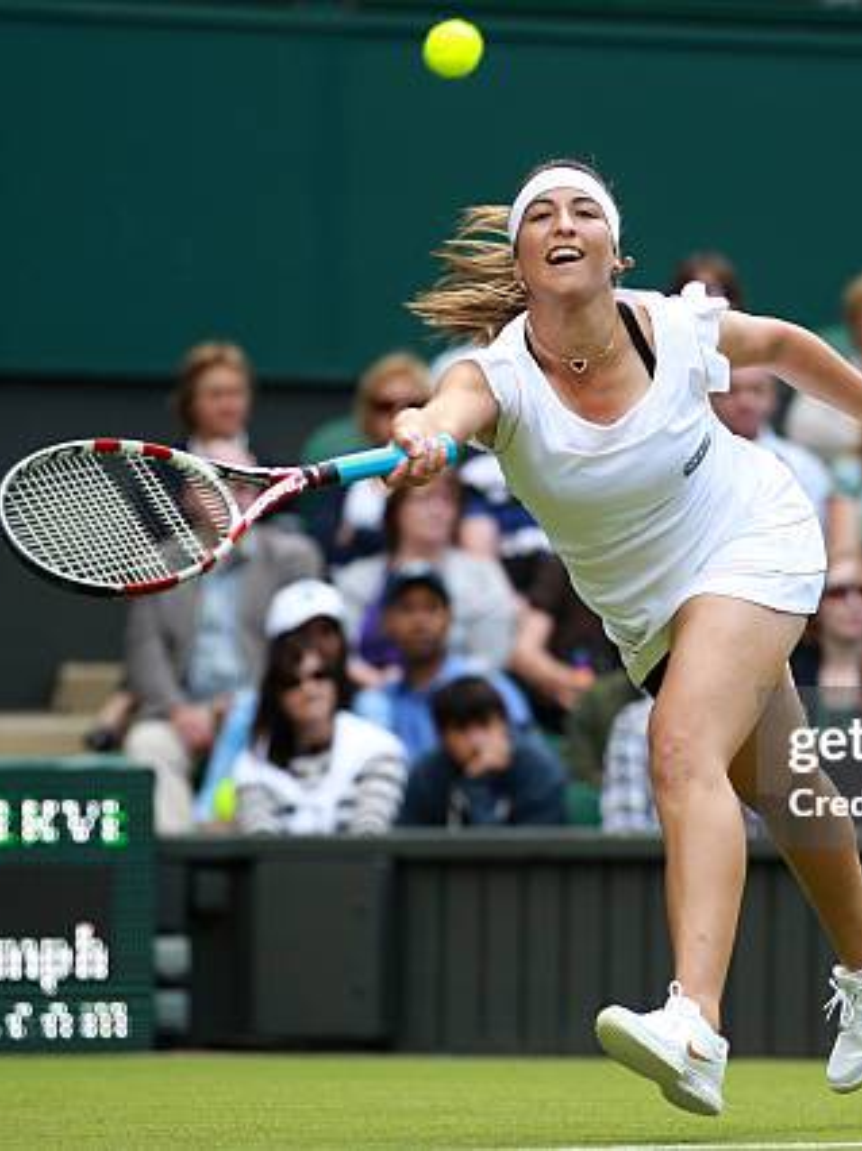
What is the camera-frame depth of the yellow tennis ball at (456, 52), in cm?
1150.0
